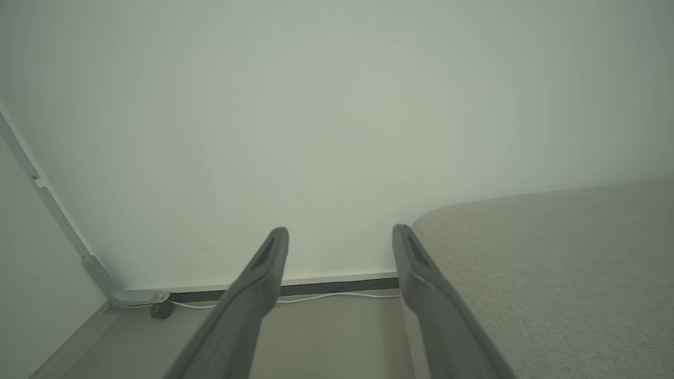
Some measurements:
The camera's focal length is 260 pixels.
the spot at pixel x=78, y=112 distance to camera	636 millimeters
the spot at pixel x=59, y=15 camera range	537 millimeters
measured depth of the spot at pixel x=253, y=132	636 millimeters
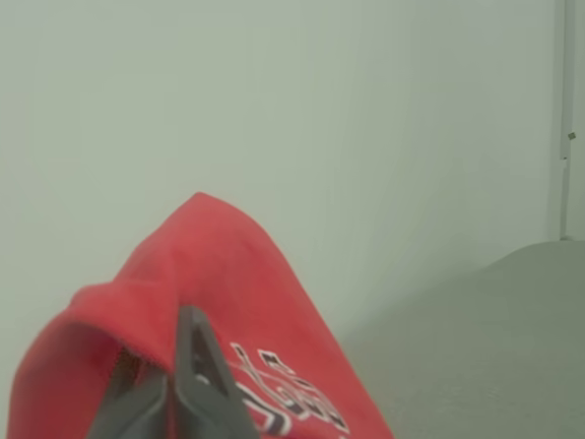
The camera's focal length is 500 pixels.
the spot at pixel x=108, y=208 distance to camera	625 millimeters
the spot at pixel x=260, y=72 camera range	800 millimeters
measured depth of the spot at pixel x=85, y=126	596 millimeters
